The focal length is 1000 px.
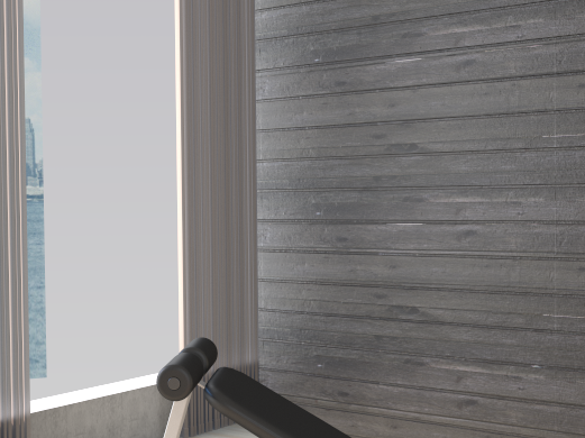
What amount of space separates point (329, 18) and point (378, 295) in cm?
112

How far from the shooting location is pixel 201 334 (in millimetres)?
4648

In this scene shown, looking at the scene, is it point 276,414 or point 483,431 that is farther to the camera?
point 483,431

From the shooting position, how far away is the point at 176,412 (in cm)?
234

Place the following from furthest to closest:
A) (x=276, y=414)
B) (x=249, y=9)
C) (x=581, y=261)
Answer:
(x=249, y=9) → (x=581, y=261) → (x=276, y=414)

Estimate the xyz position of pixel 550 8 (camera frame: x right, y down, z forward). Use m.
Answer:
(0.88, -0.72, 3.52)

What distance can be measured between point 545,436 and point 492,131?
1084 millimetres

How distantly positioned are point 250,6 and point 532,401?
2.42 metres

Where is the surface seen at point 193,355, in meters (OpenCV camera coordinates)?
(-0.23, 0.32, 2.31)

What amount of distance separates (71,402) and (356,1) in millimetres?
1999

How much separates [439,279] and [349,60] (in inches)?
36.5

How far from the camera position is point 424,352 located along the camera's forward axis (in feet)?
12.5

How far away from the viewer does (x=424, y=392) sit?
382 cm

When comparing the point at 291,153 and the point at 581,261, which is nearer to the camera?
the point at 581,261

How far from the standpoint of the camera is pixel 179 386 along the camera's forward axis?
7.05 feet

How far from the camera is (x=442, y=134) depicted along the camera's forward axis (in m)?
3.75

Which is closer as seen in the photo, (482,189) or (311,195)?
(482,189)

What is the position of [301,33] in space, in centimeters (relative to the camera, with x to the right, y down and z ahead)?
(3, -76, 409)

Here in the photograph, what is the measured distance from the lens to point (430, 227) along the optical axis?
379 centimetres

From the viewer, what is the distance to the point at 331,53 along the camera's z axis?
158 inches

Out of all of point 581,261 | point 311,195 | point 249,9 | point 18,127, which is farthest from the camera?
point 249,9

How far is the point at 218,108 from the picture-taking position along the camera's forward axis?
4.75 meters

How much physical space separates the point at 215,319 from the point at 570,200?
188cm
